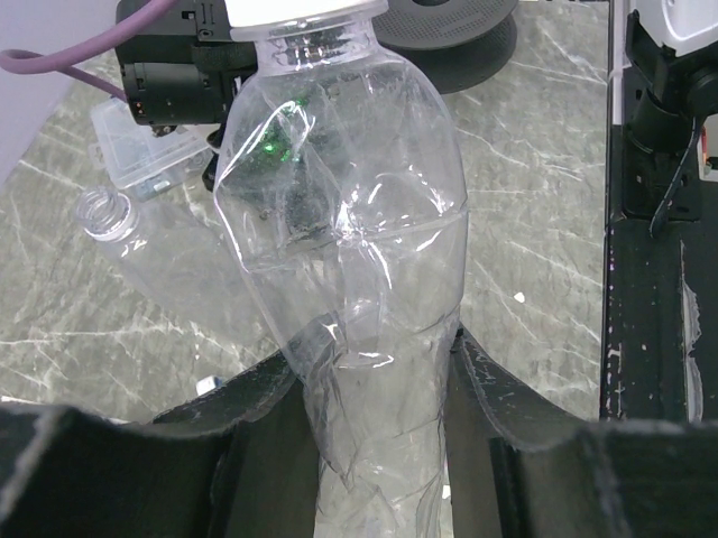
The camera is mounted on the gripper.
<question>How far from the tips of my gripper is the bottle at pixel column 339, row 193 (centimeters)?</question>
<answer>5.9</answer>
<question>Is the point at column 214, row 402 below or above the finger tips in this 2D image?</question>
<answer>below</answer>
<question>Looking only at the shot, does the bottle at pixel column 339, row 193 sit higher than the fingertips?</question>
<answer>yes</answer>
